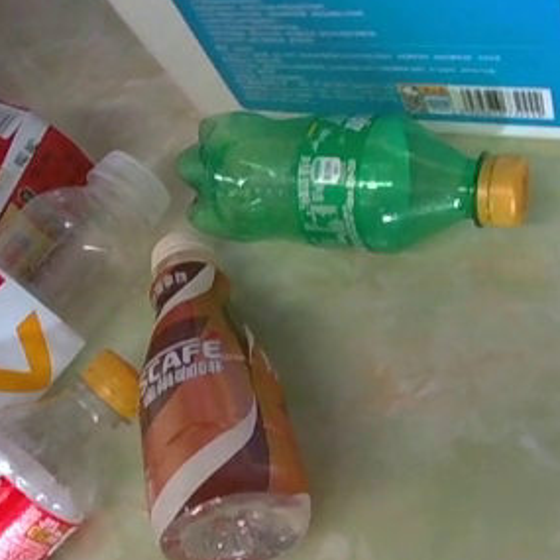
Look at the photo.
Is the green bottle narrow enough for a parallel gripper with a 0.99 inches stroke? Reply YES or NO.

NO.

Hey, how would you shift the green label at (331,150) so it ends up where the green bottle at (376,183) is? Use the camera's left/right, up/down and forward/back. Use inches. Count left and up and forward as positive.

[-0.8, -0.6, -0.2]

